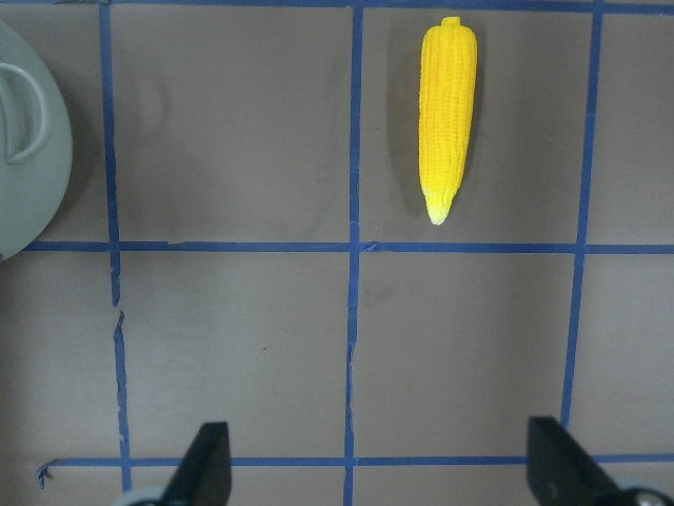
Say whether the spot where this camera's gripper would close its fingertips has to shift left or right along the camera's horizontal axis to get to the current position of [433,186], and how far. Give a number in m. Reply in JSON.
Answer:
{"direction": "right", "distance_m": 0.078}

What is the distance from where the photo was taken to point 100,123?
0.481 meters

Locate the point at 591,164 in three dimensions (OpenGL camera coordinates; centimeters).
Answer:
(26.0, 9.2, -50.2)

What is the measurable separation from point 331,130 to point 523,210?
215 mm

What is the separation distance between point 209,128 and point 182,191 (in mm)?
69

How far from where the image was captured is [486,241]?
512 mm

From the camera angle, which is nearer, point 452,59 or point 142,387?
point 452,59

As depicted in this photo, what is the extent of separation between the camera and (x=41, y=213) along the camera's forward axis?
17.42 inches

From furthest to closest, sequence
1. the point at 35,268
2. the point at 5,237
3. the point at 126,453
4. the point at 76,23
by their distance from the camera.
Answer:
the point at 126,453 > the point at 35,268 > the point at 76,23 > the point at 5,237

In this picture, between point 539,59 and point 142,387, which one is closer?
point 539,59

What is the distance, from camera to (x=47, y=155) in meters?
0.412

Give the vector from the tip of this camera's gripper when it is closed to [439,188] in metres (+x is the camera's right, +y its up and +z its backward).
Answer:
(0.084, 0.121, -0.304)

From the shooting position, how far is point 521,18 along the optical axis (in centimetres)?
47.8

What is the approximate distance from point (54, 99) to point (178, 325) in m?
0.243

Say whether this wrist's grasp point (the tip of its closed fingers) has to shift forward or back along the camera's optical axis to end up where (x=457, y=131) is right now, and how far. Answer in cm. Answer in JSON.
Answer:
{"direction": "forward", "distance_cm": 29.0}

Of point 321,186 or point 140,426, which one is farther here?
point 140,426

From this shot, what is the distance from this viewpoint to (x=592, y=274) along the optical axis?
0.520 m

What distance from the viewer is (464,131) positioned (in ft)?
1.491

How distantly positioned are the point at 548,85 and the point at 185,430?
52.5cm

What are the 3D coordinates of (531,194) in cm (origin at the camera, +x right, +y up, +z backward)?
(19.9, 6.2, -50.5)

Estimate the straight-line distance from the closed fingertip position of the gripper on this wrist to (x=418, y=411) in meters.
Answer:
0.403

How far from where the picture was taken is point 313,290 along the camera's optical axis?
1.687 feet

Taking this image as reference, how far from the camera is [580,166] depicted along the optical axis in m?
0.502

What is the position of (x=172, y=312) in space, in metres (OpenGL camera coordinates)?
(-0.175, -0.061, -0.514)

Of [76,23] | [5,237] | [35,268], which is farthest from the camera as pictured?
[35,268]

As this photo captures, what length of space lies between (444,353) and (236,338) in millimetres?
225

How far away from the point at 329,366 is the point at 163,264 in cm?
20.5
